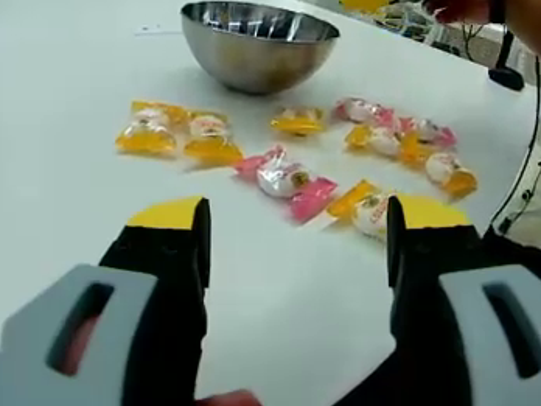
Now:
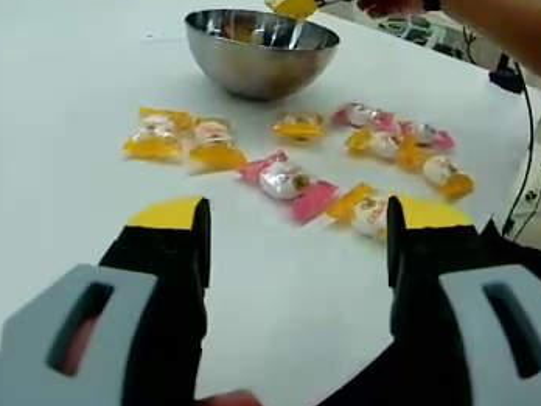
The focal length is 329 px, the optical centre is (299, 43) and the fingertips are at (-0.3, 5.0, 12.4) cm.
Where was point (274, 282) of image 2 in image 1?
[272, 284]
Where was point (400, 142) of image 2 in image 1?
[401, 138]
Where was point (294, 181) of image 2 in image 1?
[293, 178]
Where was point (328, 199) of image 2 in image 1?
[328, 197]
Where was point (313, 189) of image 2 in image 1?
[312, 186]
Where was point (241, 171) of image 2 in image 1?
[238, 168]
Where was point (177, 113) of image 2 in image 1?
[171, 107]
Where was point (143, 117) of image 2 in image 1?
[136, 111]
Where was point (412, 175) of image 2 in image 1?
[414, 172]
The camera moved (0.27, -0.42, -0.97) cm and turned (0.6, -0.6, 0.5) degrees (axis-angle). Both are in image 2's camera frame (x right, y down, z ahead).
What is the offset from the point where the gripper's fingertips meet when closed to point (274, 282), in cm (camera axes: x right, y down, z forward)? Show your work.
In image 1: (272, 284)
Lens distortion: too large to triangulate
Depth by eye: about 15.9 cm
Right of the camera: about -1.5 cm
Down from the camera: about 14.4 cm
From the fingertips = (right, down, depth) - fingertips = (-1.5, 14.4, 15.9) - (-0.3, 5.0, 12.4) = (-1.2, 9.4, 3.5) cm
Between the fingers? no
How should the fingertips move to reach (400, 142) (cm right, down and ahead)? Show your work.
In image 1: (401, 138)
Lens distortion: small
With the camera's turn undone = (401, 138) rotated by (-0.6, 0.6, -0.5) degrees = (406, 141)
Parallax in x = 406 - 400 = 6 px, too small to triangulate
Depth by eye: about 32.8 cm
Right of the camera: about 10.8 cm
Down from the camera: about 10.6 cm
From the fingertips = (right, down, depth) - fingertips = (10.8, 10.6, 32.8) - (-0.3, 5.0, 12.4) = (11.1, 5.6, 20.4) cm
Between the fingers? no
